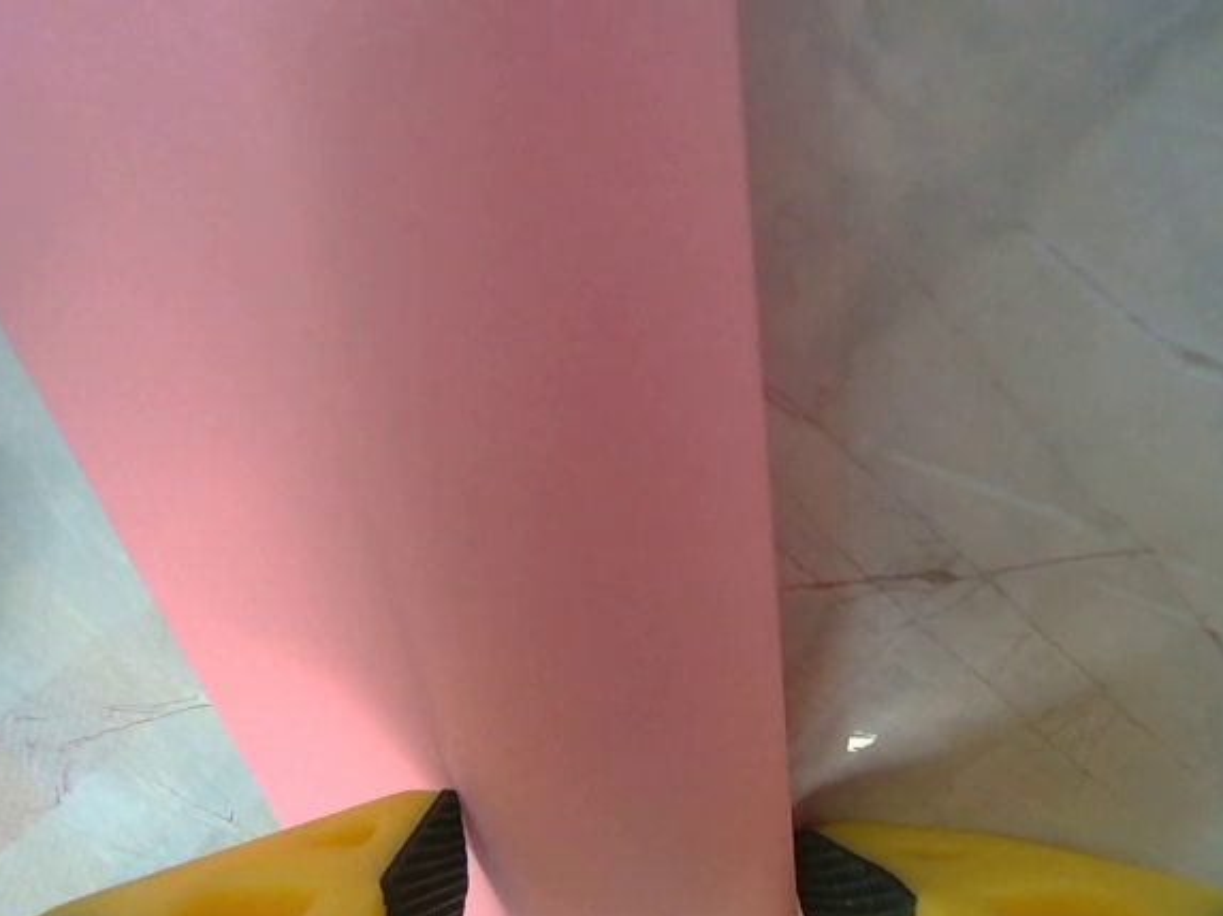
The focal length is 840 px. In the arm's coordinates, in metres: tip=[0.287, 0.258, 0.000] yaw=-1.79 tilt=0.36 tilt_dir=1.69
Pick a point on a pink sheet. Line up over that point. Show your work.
Pink sheet: pixel (372, 289)
Spot straight below the gripper: (652, 831)
Offset right in the image ≈ -0.022 m
Offset up in the image ≈ 0.060 m
Image right, in the arm's axes = (cos(yaw), sin(yaw)) = (cos(-1.79), sin(-1.79)) = (-0.217, -0.976)
Image up, in the arm's axes = (-sin(yaw), cos(yaw)) = (0.976, -0.217)
Move = offset right * image right + offset up * image up = -0.022 * (-0.217, -0.976) + 0.060 * (0.976, -0.217) = (0.063, 0.008) m
Goal = tip + move = (0.287, 0.258) + (0.063, 0.008) = (0.350, 0.266) m
Distance to move = sqrt(0.063^2 + 0.008^2) = 0.064 m
Lined up already (within 0.02 m)? 0.064 >= 0.02, so no
